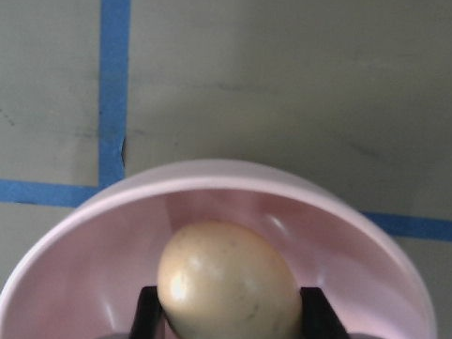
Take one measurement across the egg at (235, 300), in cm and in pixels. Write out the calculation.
Actual size ≈ 4.5 cm
Opposite edges: (159, 300), (300, 300)
Apparent size = 300 - 159 = 141 px
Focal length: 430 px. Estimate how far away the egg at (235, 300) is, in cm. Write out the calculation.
Depth = focal length × actual size / apparent size = 430 × 4.5 / 141 = 13.7 cm
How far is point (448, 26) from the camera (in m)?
0.15
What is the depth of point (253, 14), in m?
0.15
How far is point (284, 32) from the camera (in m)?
0.15
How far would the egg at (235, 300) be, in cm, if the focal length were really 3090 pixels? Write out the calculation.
Depth = focal length × actual size / apparent size = 3090 × 4.5 / 141 = 98.6 cm
